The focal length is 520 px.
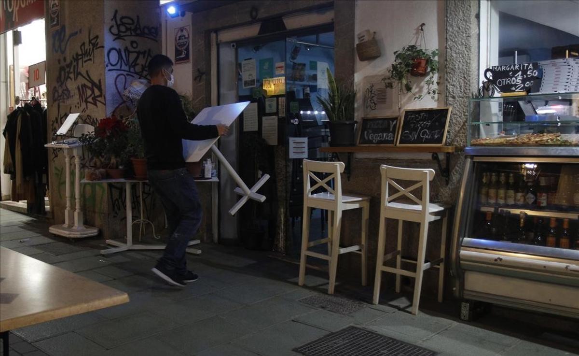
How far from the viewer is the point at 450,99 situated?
13.6 ft

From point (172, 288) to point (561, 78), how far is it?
3.35 m

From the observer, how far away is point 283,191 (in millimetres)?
5676

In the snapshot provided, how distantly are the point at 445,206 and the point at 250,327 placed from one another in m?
1.72

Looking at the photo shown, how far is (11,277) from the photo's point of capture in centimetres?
164

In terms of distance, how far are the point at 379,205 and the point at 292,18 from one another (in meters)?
2.19

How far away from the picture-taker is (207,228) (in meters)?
6.23

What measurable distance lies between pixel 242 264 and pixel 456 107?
2.52 m

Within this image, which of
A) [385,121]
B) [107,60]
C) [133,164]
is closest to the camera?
[385,121]

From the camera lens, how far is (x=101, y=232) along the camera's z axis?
6.59 m

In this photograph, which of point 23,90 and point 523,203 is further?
point 23,90

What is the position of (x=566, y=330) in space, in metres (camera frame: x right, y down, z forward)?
(1.85, 1.02, 3.49)

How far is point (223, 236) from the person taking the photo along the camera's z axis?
6.25 meters

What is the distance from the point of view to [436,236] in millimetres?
4203

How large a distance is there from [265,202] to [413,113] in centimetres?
216

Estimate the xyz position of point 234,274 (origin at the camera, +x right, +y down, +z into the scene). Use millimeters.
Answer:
(-512, 893, 4852)

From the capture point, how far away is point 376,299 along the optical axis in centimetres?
398

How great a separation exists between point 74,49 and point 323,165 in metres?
4.50

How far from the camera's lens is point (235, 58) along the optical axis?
6.16m

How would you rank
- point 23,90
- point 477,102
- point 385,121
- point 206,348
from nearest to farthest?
point 206,348, point 477,102, point 385,121, point 23,90

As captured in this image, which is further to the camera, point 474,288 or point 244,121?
point 244,121

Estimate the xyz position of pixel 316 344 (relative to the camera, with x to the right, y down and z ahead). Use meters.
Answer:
(0.17, 1.02, 3.22)

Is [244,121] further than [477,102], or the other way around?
[244,121]
